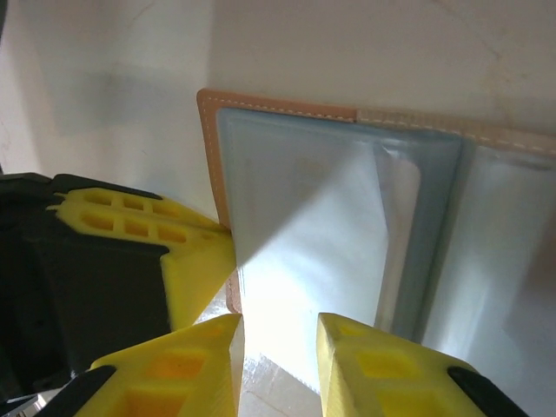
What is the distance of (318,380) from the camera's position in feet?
0.402

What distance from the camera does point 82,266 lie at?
0.318ft

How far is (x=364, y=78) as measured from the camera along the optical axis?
82mm

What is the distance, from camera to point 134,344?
0.112 metres

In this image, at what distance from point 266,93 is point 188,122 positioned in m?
0.043

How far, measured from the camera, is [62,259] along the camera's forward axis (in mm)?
94

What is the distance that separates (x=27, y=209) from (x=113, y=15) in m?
0.087

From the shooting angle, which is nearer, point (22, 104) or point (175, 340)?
point (175, 340)

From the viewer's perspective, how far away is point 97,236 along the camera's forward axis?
0.333ft

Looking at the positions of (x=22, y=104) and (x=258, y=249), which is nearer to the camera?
(x=258, y=249)

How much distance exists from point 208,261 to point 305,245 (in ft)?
0.134

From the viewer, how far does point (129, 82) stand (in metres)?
0.150

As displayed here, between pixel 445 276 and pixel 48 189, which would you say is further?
pixel 48 189

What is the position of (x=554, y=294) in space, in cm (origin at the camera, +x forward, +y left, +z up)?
(7.2, -6.0, -1.8)

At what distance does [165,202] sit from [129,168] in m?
0.055

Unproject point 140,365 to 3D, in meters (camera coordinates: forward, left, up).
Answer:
(0.064, 0.026, -0.030)

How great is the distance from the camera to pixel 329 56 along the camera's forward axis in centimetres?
8.6
